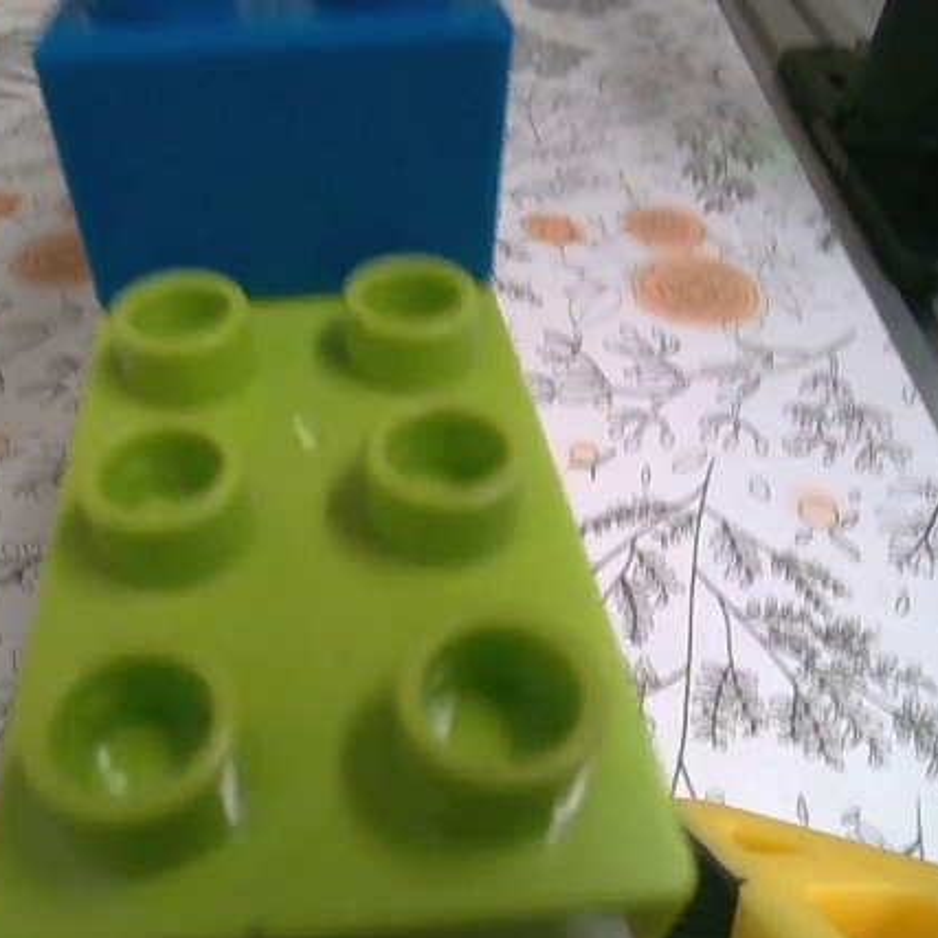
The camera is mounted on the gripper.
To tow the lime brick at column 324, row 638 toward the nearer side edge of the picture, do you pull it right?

No

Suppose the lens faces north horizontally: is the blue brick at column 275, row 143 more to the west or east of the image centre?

West

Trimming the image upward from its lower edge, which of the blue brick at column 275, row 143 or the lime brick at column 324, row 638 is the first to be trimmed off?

The lime brick

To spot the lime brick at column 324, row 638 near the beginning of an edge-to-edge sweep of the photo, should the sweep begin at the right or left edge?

Left

